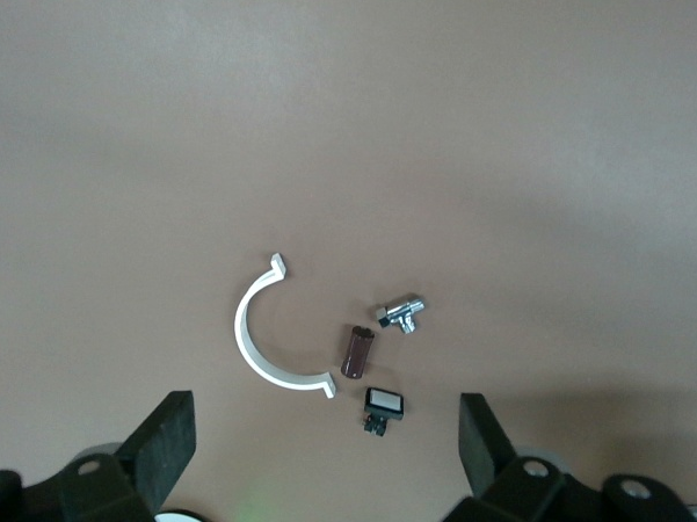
Query: Please say whether the white curved clamp lies to the right of the robot's hand. Yes or no?
Result: No
Query: Is the gripper going to be short of the white curved clamp even after moving 25 cm in the direction it points? Yes or no?
Result: Yes
